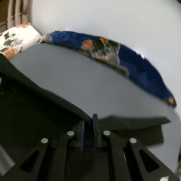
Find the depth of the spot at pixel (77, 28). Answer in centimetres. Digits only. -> 46.1
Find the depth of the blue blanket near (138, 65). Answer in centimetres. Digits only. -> 34.2
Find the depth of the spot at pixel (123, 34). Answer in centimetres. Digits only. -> 35.9
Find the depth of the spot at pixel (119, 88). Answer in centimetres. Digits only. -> 34.5
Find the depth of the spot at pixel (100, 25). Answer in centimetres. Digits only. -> 38.5
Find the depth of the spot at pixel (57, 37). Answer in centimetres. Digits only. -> 45.4
